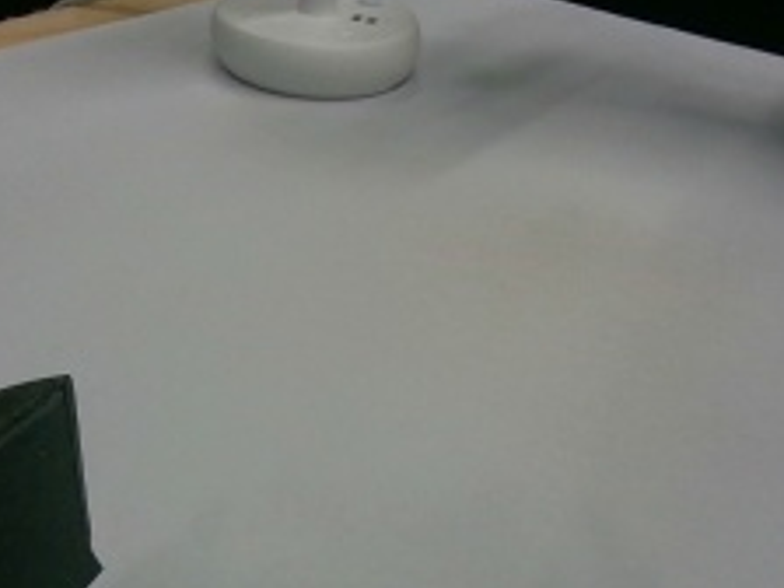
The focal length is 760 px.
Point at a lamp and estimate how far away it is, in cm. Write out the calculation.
Position in the image: (320, 40)
Edge pixels: (211, 29), (418, 29)
Size in the image = 418 - 211 = 207 px
True size ≈ 11.2 cm
Distance from the camera = focal length × true size / size in the image = 760 × 11.2 / 207 = 41.1 cm
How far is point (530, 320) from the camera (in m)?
0.27
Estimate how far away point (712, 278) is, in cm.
30.4
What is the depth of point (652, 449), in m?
0.23
